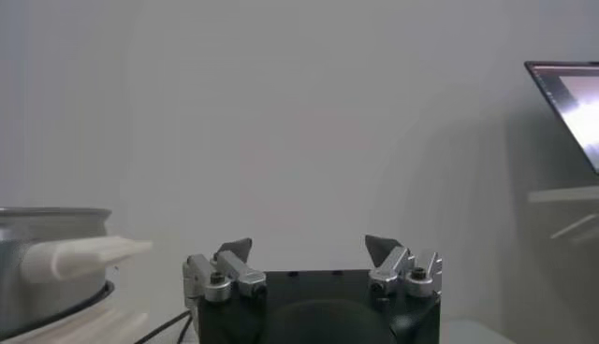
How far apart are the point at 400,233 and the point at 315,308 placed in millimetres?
478

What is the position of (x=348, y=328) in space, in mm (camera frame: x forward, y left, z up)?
(115, -18, -57)

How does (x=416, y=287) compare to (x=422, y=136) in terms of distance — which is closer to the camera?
(x=416, y=287)

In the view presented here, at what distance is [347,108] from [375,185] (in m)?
0.156

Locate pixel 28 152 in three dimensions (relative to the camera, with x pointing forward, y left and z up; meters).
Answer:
(0.546, 0.489, 0.044)

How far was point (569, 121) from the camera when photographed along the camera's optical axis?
501 mm

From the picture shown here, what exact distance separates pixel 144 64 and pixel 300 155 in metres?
0.337

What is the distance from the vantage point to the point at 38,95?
1.820ft

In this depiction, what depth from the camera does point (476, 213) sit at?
1.927 feet

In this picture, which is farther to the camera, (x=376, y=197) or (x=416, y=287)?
(x=376, y=197)

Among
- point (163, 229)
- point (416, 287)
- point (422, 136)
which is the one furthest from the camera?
point (422, 136)

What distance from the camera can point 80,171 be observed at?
547 millimetres

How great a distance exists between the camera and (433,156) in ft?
1.952

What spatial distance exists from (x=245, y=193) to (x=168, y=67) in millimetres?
277

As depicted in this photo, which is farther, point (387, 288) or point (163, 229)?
point (163, 229)

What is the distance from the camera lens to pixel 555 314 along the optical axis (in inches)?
22.61

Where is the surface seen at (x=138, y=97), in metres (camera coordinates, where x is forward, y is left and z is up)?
(0.565, 0.302, 0.147)

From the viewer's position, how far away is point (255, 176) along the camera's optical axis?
56.4 cm

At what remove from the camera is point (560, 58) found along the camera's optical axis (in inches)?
25.67

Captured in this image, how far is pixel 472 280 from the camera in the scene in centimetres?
56.9

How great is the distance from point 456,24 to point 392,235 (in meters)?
0.454

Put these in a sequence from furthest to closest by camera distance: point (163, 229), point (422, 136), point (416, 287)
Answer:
point (422, 136)
point (163, 229)
point (416, 287)

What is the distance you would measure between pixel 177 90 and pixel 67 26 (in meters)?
0.236
